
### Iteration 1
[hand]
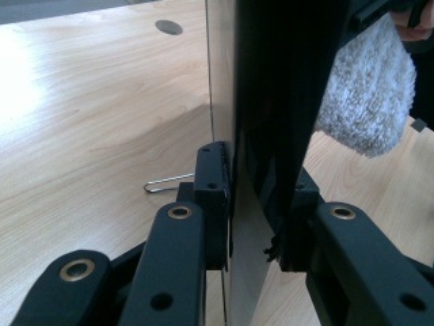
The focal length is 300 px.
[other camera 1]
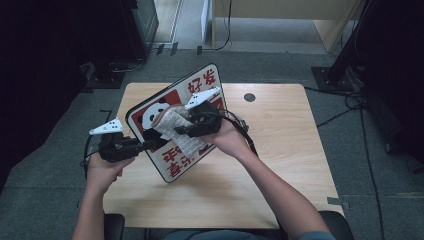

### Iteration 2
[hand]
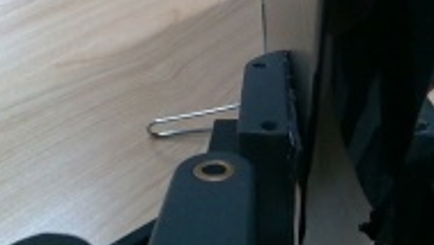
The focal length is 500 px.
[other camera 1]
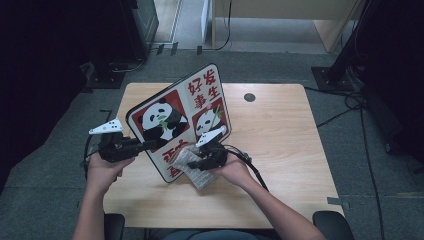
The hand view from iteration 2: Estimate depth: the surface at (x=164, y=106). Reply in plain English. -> Around 31.3 cm.
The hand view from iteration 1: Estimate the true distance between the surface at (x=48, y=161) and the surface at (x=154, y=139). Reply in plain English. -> About 11.0 cm.
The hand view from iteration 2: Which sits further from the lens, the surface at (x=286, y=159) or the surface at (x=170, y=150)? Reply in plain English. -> The surface at (x=170, y=150) is the farther one.
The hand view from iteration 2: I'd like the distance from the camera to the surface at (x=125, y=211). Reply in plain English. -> Looks like 27.0 cm.
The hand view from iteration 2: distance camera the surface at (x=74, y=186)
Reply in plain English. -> Looks like 27.2 cm.
